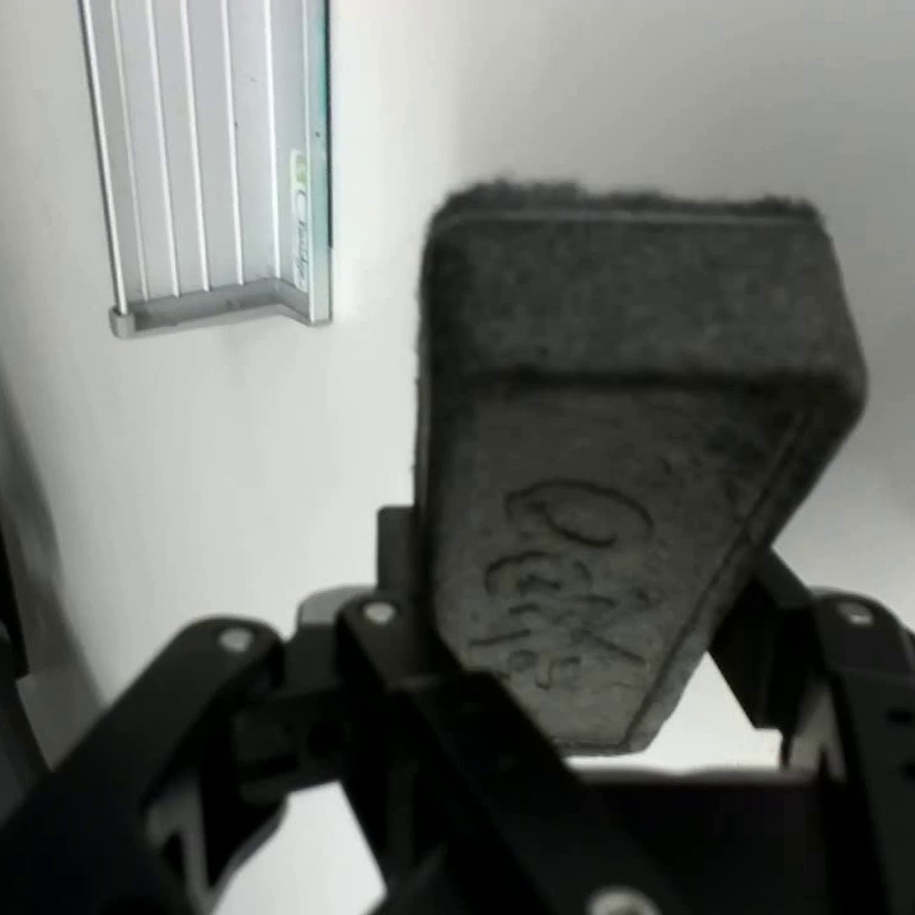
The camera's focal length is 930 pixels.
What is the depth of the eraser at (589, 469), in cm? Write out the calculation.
Actual span ≈ 4.7 cm
Opposite edges: (415, 466), (820, 474)
Apparent span = √((820 - 415)² + (474 - 466)²) = 405 px
Distance from the camera = focal length × actual span / apparent span = 930 × 4.7 / 405 = 10.8 cm
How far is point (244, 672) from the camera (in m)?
0.110
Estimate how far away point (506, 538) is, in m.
0.122
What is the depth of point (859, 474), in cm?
18.9
